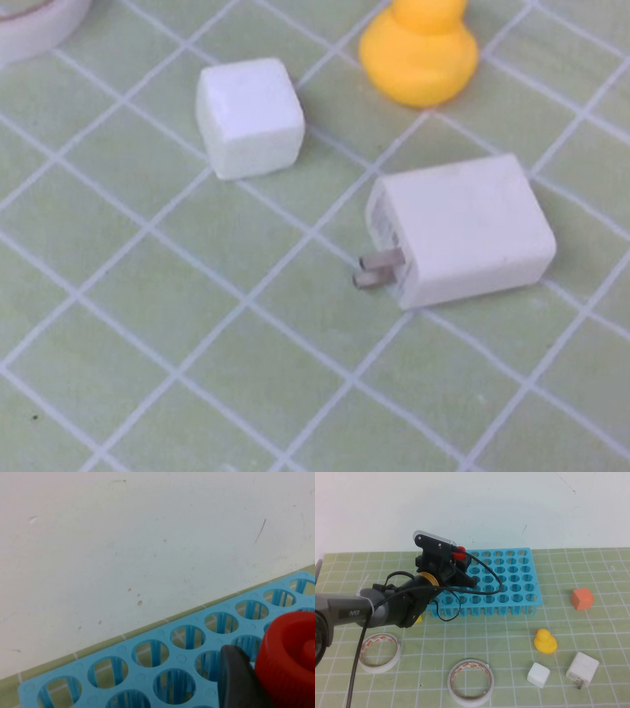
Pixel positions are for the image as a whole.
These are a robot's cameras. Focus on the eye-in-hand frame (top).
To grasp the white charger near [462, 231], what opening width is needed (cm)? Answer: About 6.0cm.
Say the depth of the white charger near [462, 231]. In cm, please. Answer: About 36.9cm.
